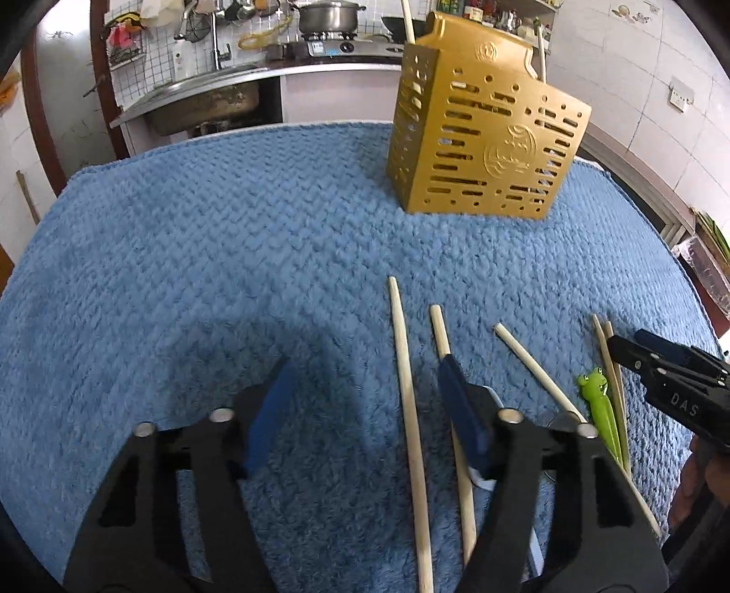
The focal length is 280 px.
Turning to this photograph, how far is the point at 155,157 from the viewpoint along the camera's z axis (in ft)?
0.889

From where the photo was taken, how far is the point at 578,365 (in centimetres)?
14.4

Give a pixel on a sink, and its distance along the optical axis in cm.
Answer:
(205, 101), 70.1 cm

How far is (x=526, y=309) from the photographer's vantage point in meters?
0.168

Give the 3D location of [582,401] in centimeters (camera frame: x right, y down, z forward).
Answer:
(13.8, 7.0, 12.8)

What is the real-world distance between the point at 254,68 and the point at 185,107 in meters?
0.301

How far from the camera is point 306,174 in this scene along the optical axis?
24.1 centimetres

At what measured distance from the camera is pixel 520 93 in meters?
0.137

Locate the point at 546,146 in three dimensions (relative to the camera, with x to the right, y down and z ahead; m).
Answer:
(0.148, -0.118, 0.171)

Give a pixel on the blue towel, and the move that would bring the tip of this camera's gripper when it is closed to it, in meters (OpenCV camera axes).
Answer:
[228,274], offset (-0.086, -0.045, 0.035)

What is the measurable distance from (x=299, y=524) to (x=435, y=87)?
9.52 inches

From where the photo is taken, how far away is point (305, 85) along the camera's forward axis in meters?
0.797

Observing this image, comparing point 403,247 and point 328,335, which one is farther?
point 403,247

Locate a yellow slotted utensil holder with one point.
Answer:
(484, 151)

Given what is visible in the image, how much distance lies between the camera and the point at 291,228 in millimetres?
194

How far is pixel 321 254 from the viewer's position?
181 millimetres

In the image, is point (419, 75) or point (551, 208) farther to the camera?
point (551, 208)

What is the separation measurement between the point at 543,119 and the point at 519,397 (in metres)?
0.197

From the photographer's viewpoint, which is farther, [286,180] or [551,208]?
[551,208]

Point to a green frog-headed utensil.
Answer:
[598, 402]

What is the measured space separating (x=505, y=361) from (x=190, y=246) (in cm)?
22.5
